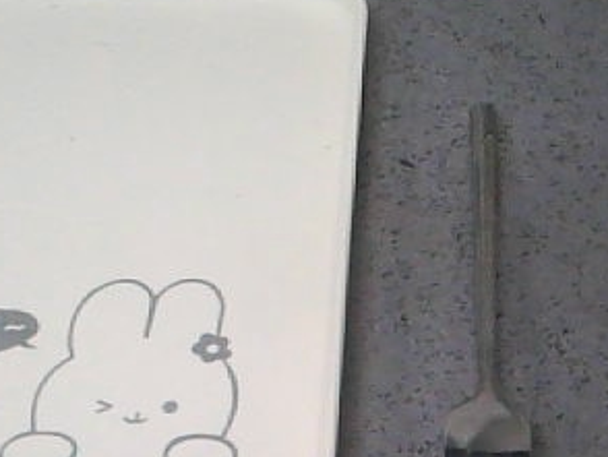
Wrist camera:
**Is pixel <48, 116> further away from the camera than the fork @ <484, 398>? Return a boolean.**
true

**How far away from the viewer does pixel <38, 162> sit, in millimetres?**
369 millimetres

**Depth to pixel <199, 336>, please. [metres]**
0.314 metres

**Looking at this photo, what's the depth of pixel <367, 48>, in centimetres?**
40.1 centimetres

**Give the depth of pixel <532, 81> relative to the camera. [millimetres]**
382 millimetres

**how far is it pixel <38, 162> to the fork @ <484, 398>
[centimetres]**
18.0 centimetres

